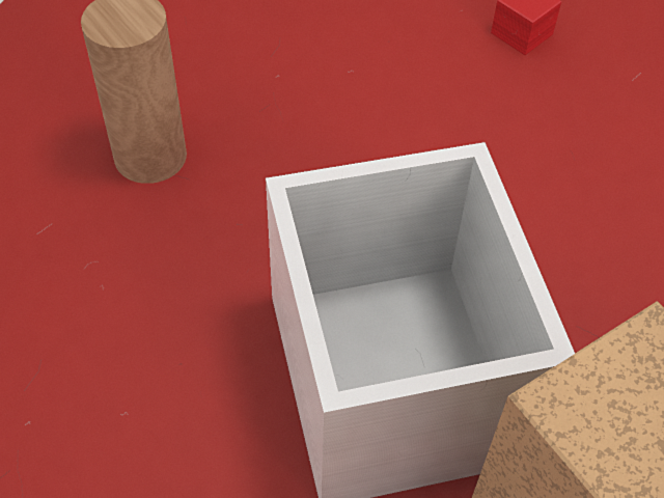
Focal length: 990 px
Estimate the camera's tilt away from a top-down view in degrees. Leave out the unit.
36
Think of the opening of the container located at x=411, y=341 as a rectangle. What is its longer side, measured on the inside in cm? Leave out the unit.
8.1
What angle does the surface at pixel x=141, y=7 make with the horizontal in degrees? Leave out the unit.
0
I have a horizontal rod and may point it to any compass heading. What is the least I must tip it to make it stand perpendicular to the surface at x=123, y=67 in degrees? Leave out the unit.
0
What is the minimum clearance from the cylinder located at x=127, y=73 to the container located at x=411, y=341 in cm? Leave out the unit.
8.0
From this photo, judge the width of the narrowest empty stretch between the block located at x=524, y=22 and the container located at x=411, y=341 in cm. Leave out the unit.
13.4
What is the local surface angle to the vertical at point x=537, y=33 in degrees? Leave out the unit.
0
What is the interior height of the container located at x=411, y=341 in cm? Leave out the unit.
7.1
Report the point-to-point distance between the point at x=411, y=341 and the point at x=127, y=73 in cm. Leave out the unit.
15.4
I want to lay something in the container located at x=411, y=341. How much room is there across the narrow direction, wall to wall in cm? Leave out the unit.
6.9
